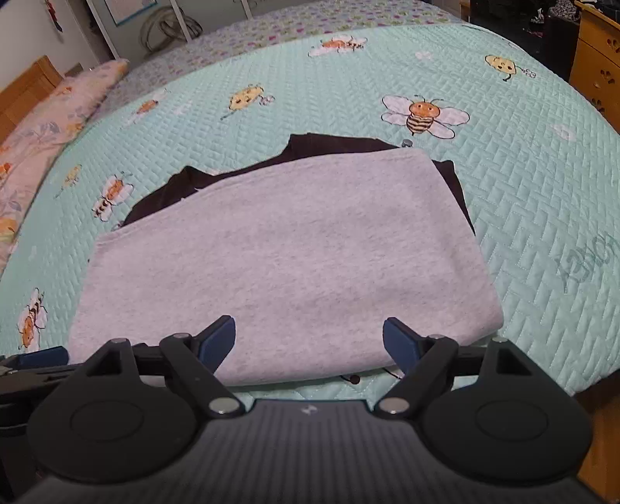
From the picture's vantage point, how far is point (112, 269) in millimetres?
305

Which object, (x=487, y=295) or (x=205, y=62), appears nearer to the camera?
(x=487, y=295)

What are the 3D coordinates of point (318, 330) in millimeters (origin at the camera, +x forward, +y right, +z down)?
(221, 7, 61)

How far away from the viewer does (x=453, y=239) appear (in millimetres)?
227

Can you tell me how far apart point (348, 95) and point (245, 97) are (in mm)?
219

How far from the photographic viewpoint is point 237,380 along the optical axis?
8.30 inches

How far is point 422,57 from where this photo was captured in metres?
0.49

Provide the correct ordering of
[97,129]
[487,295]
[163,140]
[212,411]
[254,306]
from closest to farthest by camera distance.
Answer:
[212,411], [487,295], [254,306], [163,140], [97,129]

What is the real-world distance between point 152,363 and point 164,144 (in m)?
0.55

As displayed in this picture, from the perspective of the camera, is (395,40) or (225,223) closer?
(225,223)

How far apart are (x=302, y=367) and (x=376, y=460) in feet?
0.58

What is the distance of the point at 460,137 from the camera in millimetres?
332

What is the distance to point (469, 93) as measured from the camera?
0.38 meters

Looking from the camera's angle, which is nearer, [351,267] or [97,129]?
[351,267]

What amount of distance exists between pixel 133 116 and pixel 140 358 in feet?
2.88

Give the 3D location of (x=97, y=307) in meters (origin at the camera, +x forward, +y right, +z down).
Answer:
(0.274, -0.254, 0.067)

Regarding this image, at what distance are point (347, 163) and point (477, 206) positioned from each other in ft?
0.50

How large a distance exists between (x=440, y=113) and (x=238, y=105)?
0.37m

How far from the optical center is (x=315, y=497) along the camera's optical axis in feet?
0.10

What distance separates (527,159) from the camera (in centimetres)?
29.0

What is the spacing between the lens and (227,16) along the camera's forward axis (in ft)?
5.40

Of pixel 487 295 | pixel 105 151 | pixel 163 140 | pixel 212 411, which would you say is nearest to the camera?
pixel 212 411

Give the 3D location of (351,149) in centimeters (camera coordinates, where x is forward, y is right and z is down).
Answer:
(32.3, 4.9, -12.0)
